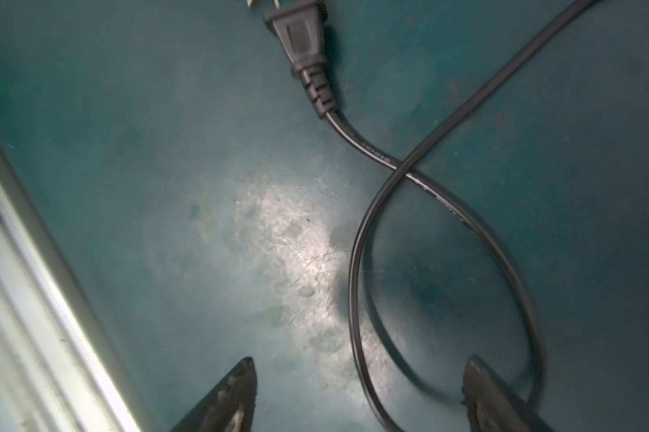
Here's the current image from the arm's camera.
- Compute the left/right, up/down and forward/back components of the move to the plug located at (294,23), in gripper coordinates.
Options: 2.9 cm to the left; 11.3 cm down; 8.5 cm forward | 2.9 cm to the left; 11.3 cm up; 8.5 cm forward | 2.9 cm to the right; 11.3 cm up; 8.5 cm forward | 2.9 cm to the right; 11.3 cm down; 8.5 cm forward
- 2.9 cm to the left; 11.3 cm up; 8.5 cm forward
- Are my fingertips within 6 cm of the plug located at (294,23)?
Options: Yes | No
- No
